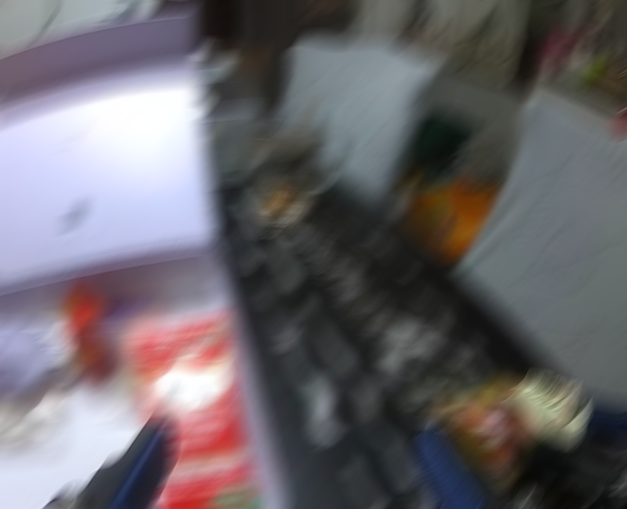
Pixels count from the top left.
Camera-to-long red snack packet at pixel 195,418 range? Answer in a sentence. Relative to the camera, the long red snack packet at pixel 195,418 sits at a depth of 182 millimetres.
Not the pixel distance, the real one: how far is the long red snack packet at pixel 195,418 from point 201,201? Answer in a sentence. The vector from the long red snack packet at pixel 195,418 to point 201,201 has a length of 170 millimetres.
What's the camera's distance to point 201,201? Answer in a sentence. From the lens, point 201,201 is about 288 millimetres away.
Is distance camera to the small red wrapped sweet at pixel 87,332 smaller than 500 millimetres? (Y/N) Y
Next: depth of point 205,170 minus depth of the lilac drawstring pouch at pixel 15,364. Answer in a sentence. The additional distance from the camera to point 205,170, beyond the lilac drawstring pouch at pixel 15,364, is 120 millimetres.
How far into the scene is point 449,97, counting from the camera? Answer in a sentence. The estimated depth of point 449,97 from the camera is 2095 millimetres.
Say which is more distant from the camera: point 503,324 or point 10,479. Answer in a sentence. Out of point 503,324 and point 10,479, the one further from the camera is point 503,324.
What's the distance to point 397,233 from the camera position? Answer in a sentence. Point 397,233 appears at a camera distance of 433 millimetres.
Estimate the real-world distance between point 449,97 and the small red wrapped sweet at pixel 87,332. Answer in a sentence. The real-world distance between point 449,97 and the small red wrapped sweet at pixel 87,332 is approximately 2368 millimetres.
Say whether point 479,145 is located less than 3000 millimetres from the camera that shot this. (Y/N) Y
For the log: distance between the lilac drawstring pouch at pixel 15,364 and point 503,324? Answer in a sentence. From the lilac drawstring pouch at pixel 15,364 to point 503,324 it is 399 millimetres.
